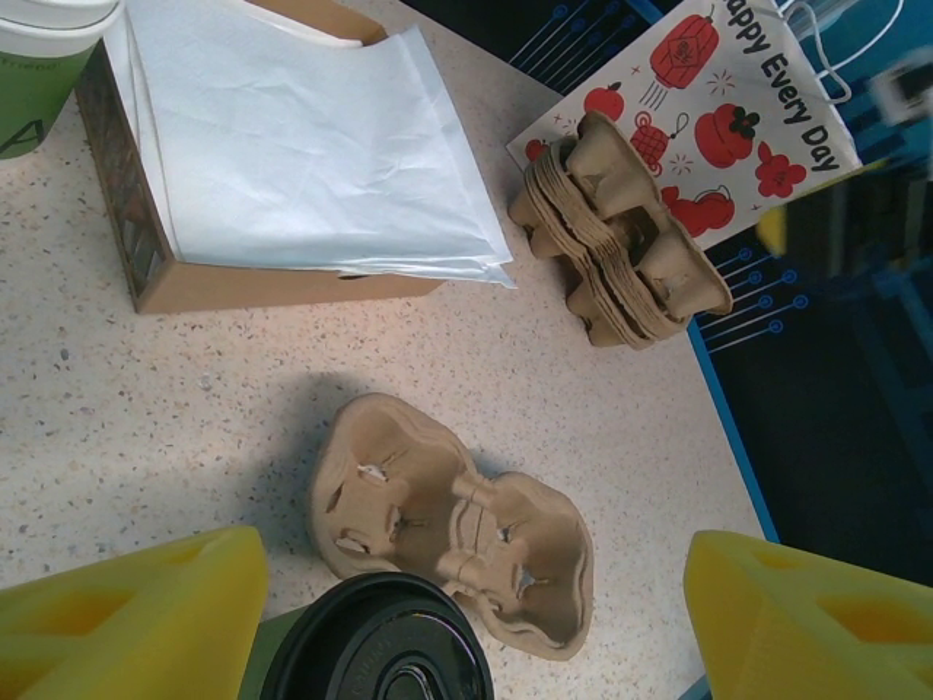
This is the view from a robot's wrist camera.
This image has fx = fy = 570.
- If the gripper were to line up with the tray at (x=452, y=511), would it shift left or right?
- Left, judging by the image.
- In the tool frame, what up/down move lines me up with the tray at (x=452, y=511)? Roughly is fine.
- The gripper should go 6 inches down.
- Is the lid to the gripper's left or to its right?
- For the lid, it's left.
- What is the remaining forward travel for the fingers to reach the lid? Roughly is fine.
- It's 2 inches.
